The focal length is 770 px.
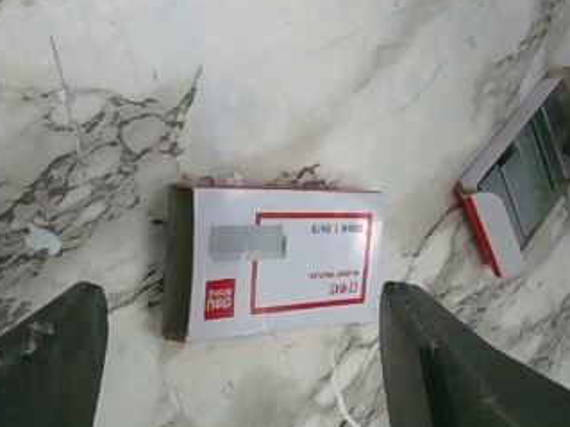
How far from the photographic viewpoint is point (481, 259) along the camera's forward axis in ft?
0.940

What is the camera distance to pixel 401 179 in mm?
253

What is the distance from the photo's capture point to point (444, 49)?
260mm

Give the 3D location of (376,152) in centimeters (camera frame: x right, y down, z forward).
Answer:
(2.9, -1.9, 24.3)

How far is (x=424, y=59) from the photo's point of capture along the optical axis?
0.254 meters

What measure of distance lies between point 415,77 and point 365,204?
0.053 m

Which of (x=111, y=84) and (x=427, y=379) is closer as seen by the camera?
(x=427, y=379)

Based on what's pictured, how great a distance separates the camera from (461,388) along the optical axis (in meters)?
0.093

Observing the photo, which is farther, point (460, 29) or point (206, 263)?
point (460, 29)

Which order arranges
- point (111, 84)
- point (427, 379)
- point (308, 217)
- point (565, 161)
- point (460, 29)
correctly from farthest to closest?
point (565, 161), point (460, 29), point (308, 217), point (111, 84), point (427, 379)

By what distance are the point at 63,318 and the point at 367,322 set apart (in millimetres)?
142

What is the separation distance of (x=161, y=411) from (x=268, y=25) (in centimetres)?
10.6

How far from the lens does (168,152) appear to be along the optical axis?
0.635 feet

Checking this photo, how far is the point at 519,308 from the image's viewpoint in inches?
12.09

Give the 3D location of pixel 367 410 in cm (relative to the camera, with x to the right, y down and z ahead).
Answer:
(2.7, 6.4, 25.3)

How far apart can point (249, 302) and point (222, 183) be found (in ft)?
0.106

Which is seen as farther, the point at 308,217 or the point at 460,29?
the point at 460,29

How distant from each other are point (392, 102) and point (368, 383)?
0.091 metres

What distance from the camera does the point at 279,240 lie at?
206 millimetres

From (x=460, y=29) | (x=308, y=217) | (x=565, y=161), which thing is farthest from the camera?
(x=565, y=161)

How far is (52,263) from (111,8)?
2.39 inches

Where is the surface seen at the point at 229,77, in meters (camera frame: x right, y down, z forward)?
(-0.015, -0.036, 0.204)

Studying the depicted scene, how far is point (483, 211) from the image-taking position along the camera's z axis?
0.885ft
